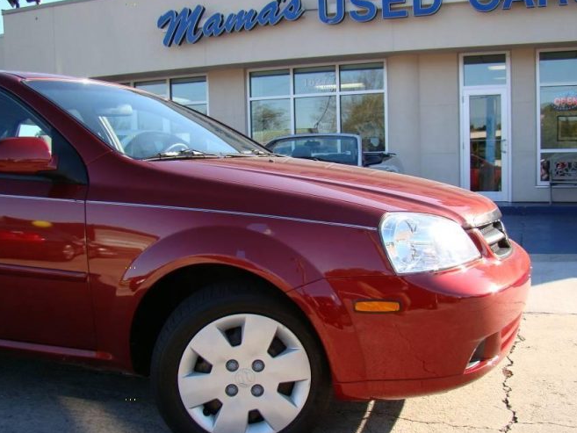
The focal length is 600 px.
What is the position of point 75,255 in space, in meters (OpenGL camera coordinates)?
(-0.95, -0.17, -2.69)

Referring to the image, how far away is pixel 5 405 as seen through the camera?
3.18 metres

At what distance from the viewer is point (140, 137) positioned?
3.18m

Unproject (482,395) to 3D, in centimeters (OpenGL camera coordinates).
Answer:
(107, -99, -328)

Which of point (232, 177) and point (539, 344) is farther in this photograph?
point (539, 344)

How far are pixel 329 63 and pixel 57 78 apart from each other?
32.7 feet

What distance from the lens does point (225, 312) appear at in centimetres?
250

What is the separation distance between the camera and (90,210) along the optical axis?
2.69 metres

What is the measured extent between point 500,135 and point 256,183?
1019 centimetres

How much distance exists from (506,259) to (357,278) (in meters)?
0.91

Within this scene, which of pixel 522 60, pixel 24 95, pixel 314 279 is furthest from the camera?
pixel 522 60

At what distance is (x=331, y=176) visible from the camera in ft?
10.0

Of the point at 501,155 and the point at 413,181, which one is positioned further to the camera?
the point at 501,155

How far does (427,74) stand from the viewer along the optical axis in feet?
39.4

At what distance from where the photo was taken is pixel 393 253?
243 centimetres

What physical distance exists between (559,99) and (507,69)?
1160mm

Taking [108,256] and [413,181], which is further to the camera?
[413,181]

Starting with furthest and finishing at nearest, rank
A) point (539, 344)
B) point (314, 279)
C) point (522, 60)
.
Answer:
point (522, 60)
point (539, 344)
point (314, 279)

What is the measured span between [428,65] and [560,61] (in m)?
2.50

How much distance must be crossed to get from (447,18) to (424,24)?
0.43 metres

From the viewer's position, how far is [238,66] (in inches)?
511

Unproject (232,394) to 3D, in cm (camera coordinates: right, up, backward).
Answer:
(-24, -76, -255)

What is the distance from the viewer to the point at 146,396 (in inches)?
130
